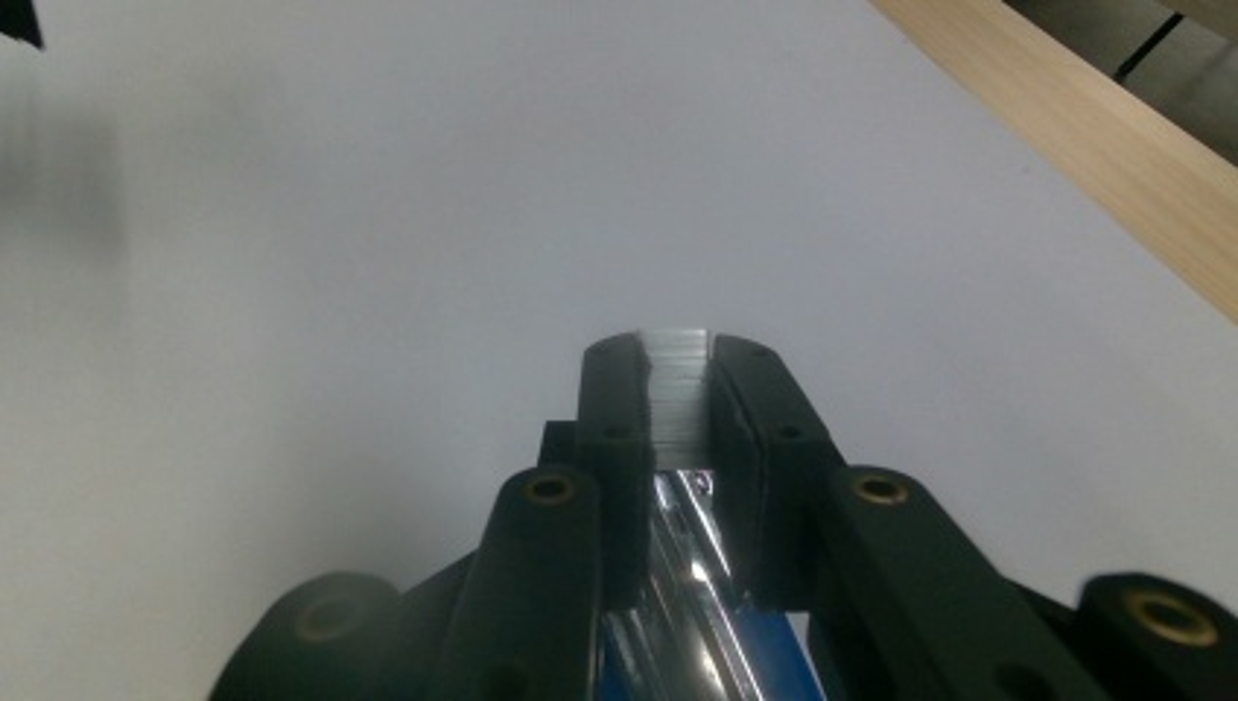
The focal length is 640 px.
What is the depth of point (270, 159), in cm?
24.6
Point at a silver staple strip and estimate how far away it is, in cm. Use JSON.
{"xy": [673, 384], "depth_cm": 9.9}
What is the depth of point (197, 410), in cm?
18.5
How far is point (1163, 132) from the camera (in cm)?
28.6
